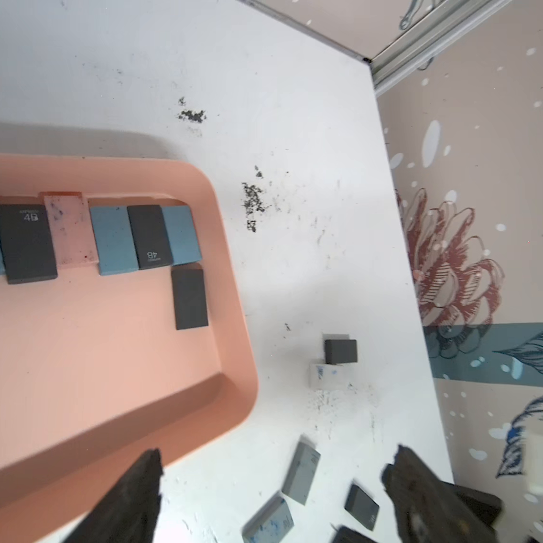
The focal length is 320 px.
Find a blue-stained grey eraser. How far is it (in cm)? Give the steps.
Location: (110, 218)
Edge pixels: (108, 206), (119, 273)
Apparent size = √((119 − 108)² + (273 − 206)²) = 68 px
True size ≈ 4.5 cm
Distance from the camera = focal length × true size / apparent size = 320 × 4.5 / 68 = 21.2 cm
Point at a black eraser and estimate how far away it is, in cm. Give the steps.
Location: (30, 264)
Edge pixels: (19, 204), (33, 281)
Apparent size = √((33 − 19)² + (281 − 204)²) = 78 px
True size ≈ 4.5 cm
Distance from the camera = focal length × true size / apparent size = 320 × 4.5 / 78 = 18.5 cm
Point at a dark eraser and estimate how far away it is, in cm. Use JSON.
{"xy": [189, 297], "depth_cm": 25.7}
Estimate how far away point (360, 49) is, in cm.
52.3
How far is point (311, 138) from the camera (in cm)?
39.9
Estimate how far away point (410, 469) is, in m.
0.085
